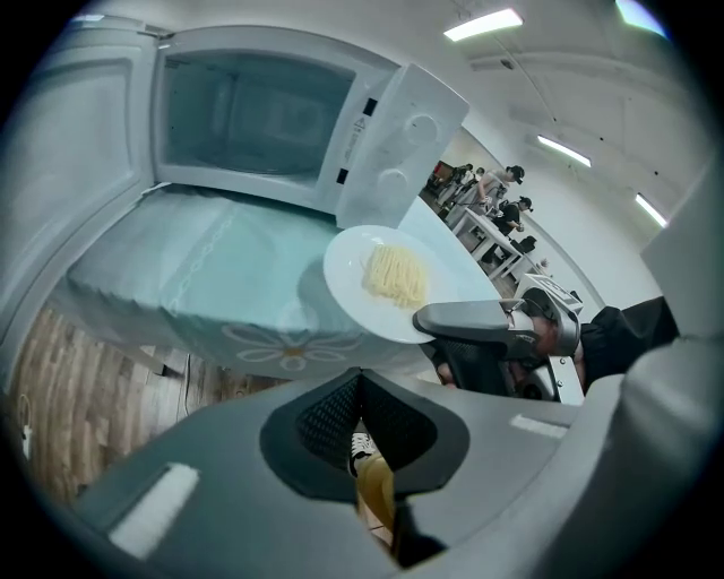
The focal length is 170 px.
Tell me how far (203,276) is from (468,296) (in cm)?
45.4

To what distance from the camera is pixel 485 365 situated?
0.127m

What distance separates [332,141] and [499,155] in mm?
5608

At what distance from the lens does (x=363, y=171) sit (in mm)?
201

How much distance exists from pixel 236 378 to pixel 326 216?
0.838 m

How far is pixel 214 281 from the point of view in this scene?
14.7 cm

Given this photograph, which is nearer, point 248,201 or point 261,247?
point 261,247

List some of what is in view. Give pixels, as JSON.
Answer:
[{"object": "white microwave", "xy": [272, 114]}]

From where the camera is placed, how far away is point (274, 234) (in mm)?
221

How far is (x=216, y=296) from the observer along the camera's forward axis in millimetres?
140

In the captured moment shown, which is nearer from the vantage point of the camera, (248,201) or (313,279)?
(313,279)

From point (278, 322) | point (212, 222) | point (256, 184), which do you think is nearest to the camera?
point (278, 322)

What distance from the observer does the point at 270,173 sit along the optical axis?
0.239 metres

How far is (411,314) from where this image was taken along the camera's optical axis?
0.158 meters

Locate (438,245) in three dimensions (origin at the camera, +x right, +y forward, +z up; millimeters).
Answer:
(217, 451, 111)

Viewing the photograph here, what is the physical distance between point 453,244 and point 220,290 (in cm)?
59.8

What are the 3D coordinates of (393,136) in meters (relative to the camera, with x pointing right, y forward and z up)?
(0.039, 0.167, 0.182)

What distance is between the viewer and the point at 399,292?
0.163 metres
